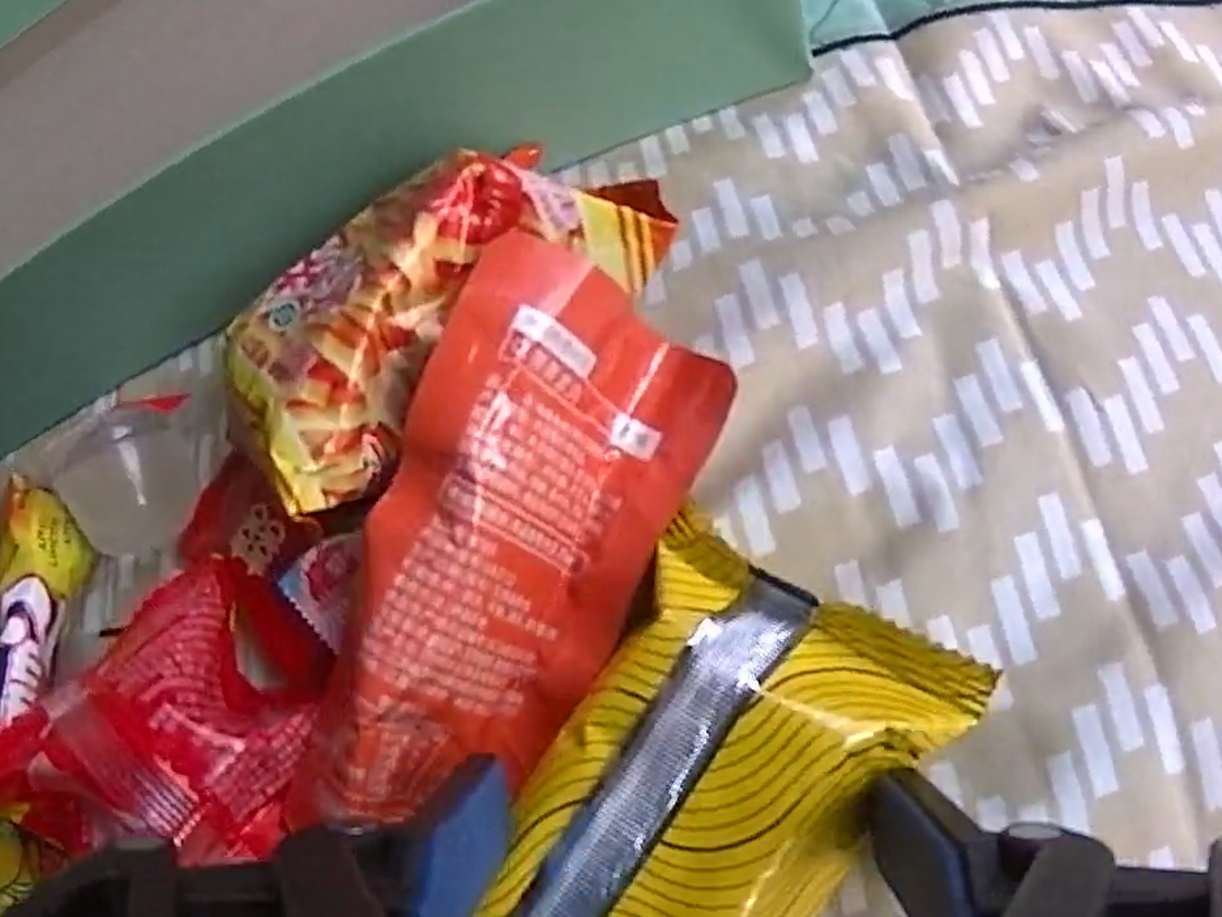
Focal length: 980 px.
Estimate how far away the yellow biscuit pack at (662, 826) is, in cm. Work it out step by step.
Physical size ≈ 4.6 cm
Edges: (542, 760), (819, 913)
Apparent size = √((819 − 542)² + (913 − 760)²) = 316 px
Distance = focal length × physical size ÷ apparent size = 980 × 4.6 ÷ 316 = 14.3 cm
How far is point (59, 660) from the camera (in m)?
0.209
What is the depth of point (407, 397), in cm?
17.3
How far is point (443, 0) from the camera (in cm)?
26.4
